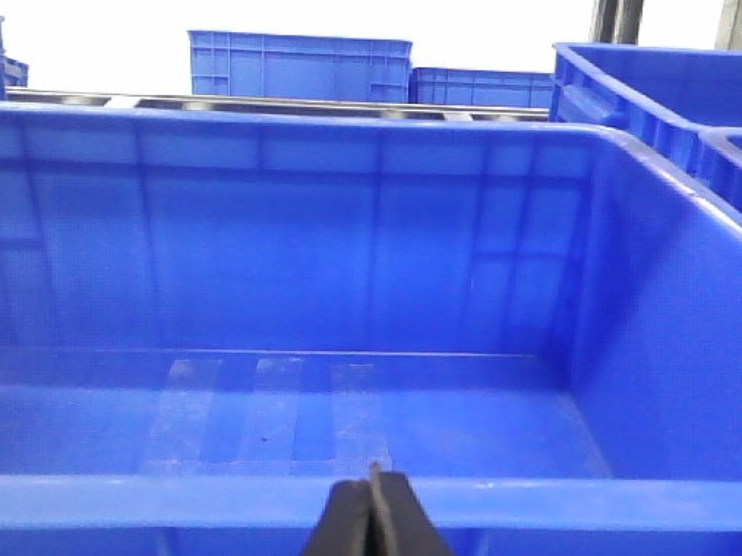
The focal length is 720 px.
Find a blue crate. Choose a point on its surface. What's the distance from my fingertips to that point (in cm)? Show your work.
Where the fingertips would meet: pixel (375, 532), depth: about 11.7 cm
Blue crate: pixel (239, 65), depth: about 141.9 cm
Ahead = object depth - fingertip depth = 141.9 - 11.7 = 130.2 cm
Right of the fingertips: about -23.3 cm
Down from the fingertips: about -55.9 cm
Straight-line distance = sqrt(ahead^2 + right^2 + down^2) = sqrt(130.2^2 + (-23.3)^2 + (-55.9)^2) = 143.6 cm
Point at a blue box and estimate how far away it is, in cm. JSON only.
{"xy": [438, 87], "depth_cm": 175.1}
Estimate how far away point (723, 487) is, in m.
0.159
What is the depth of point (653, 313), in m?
0.361
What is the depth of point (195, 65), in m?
1.414
